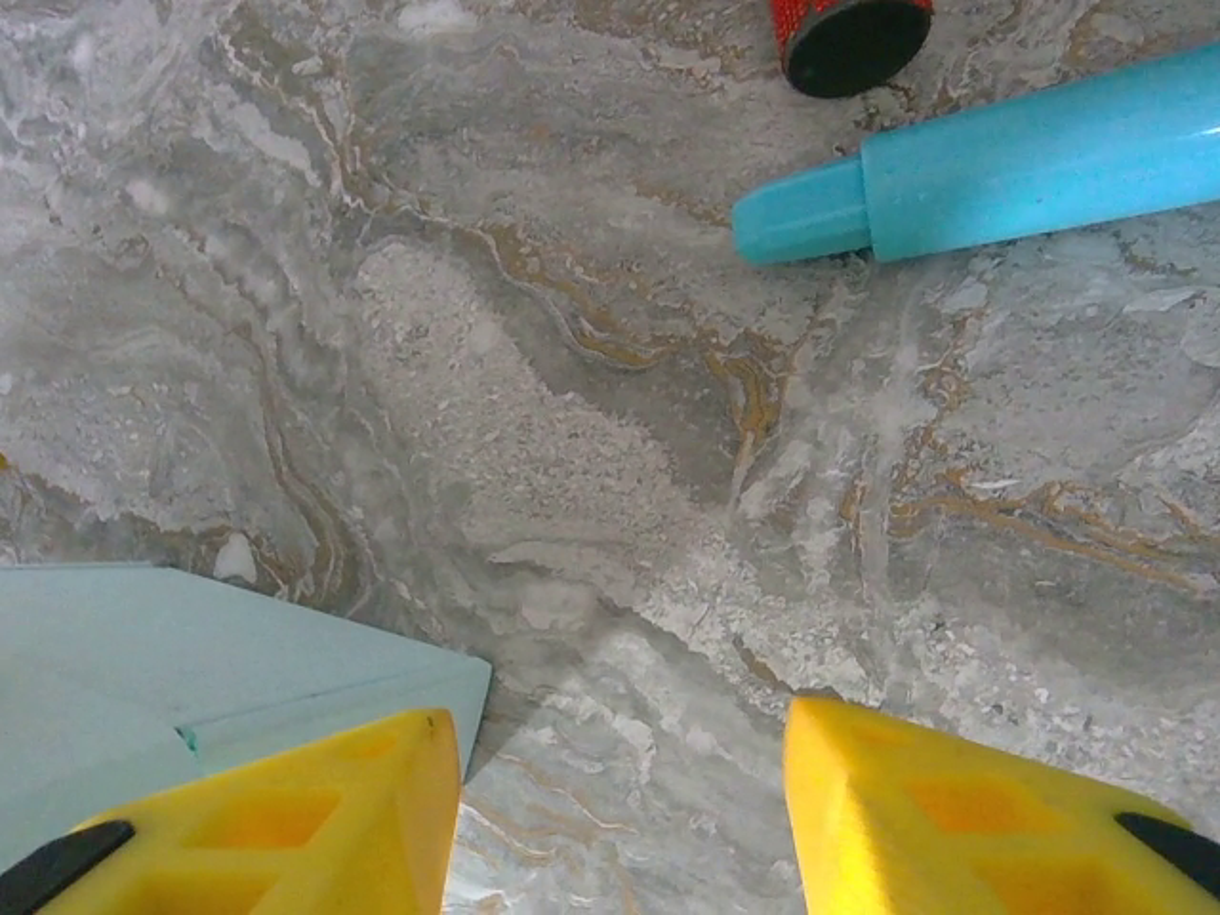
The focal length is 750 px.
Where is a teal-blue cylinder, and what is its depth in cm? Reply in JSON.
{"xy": [1011, 172], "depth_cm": 16.9}
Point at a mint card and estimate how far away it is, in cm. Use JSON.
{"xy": [172, 658], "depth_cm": 17.8}
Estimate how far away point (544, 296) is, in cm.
24.4
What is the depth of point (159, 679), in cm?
16.2
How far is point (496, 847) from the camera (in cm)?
21.7
